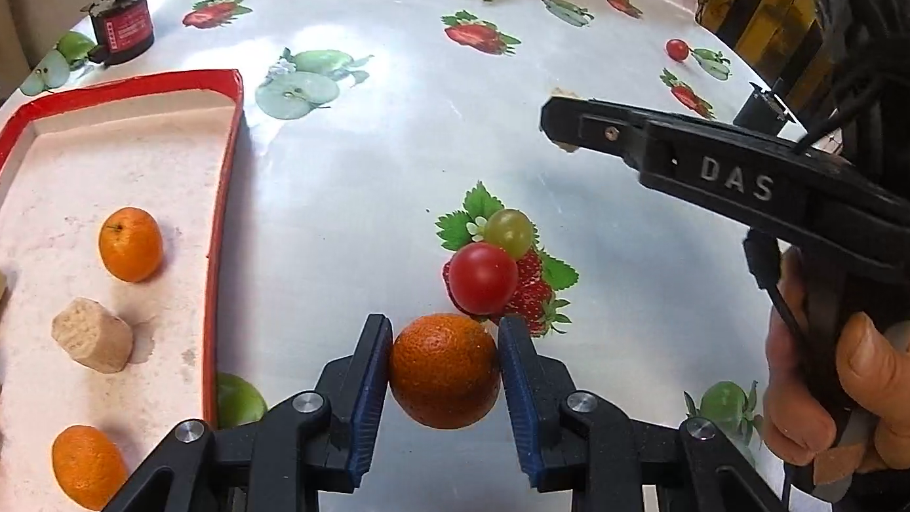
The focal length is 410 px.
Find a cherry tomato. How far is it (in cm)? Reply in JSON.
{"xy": [483, 272], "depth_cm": 17.6}
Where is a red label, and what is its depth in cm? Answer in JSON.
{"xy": [130, 26], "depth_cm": 23.8}
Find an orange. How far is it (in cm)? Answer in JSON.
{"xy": [443, 358], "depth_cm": 10.3}
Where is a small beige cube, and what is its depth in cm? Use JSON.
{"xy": [104, 331], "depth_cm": 11.5}
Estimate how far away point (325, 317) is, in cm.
17.3
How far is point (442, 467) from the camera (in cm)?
14.4
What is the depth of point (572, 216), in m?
0.24
